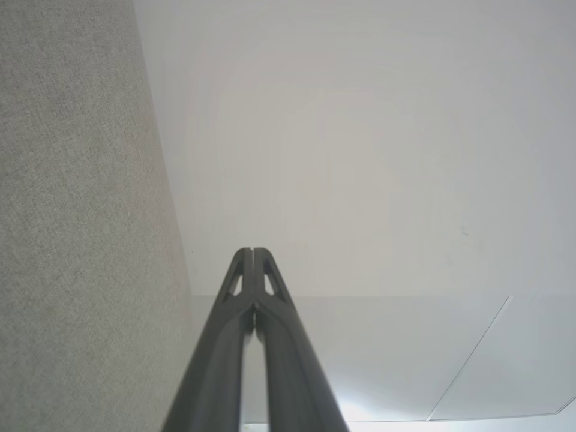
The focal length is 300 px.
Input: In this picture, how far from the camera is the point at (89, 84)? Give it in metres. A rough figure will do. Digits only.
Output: 0.20
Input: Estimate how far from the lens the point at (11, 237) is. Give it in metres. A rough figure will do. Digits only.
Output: 0.13
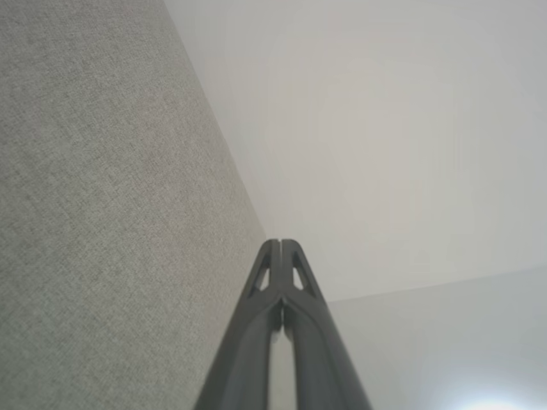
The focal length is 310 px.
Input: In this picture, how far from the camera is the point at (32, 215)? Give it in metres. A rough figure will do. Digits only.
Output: 0.15
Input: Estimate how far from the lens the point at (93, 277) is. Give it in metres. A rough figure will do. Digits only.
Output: 0.17
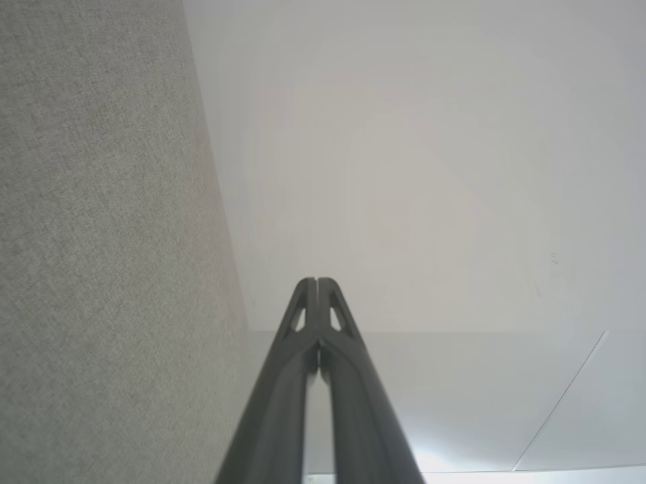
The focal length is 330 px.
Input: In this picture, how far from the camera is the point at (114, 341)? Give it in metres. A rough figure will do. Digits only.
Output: 0.19
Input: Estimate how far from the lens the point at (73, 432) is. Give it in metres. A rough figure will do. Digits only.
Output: 0.16
